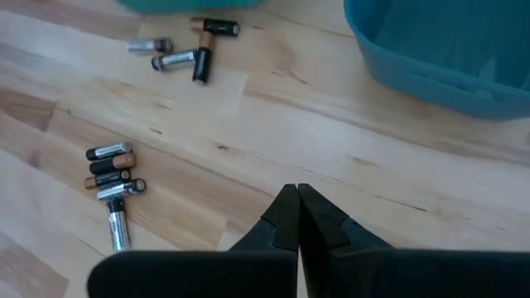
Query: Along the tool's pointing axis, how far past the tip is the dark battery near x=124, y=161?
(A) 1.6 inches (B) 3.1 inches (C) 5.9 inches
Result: (C)
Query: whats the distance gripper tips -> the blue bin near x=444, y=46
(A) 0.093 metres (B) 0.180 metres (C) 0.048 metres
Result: (B)
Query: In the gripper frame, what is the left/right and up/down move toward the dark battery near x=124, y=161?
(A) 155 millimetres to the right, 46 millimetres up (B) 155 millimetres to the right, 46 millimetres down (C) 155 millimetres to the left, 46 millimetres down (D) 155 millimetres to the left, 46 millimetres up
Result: (C)
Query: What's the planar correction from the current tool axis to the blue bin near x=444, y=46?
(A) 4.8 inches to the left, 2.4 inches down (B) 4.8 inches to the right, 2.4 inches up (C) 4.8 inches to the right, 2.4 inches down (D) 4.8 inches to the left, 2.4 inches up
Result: (B)
